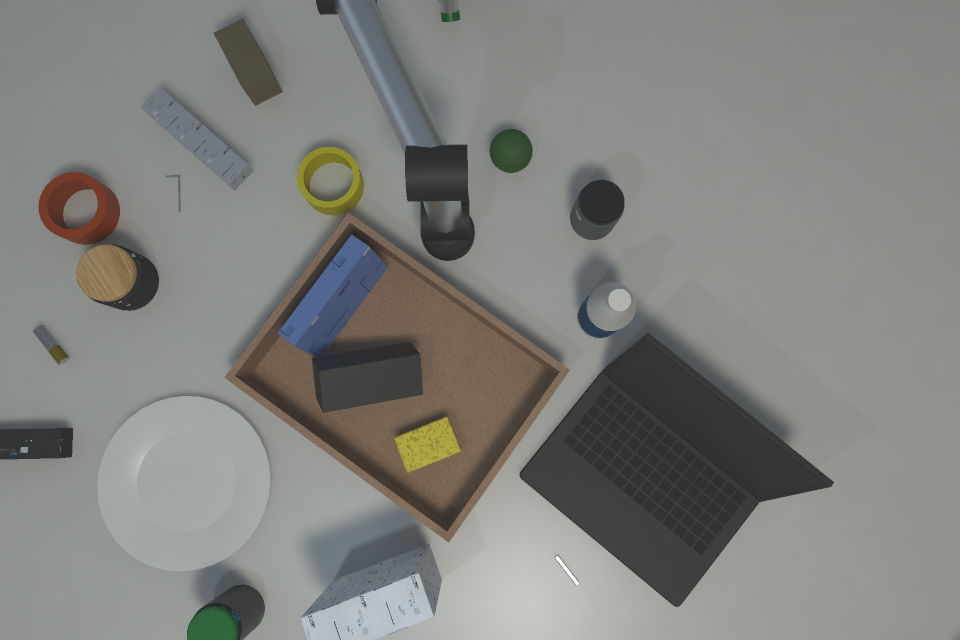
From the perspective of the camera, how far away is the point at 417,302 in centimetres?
126.3

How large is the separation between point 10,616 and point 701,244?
1.185 m

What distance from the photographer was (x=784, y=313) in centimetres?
126.7

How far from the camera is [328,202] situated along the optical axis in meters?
1.235

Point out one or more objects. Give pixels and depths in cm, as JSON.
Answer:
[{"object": "jar", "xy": [117, 277], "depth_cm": 117.4}]

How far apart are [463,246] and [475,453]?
1.033ft

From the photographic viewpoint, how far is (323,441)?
116.6 cm

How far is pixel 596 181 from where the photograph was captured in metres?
1.181

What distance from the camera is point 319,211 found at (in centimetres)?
127.6

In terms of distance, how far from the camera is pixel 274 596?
1213mm

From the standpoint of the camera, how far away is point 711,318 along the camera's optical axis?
1.265 m

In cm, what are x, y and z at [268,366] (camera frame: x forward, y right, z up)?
(125.0, -32.4, -7.1)

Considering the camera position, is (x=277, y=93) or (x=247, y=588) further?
(x=277, y=93)

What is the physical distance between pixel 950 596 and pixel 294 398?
1.029 meters

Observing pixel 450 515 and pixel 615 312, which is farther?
pixel 450 515

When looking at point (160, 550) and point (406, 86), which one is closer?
point (406, 86)

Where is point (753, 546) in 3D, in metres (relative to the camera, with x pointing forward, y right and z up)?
(1.225, 0.411, -0.340)

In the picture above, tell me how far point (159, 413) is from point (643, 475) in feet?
2.415
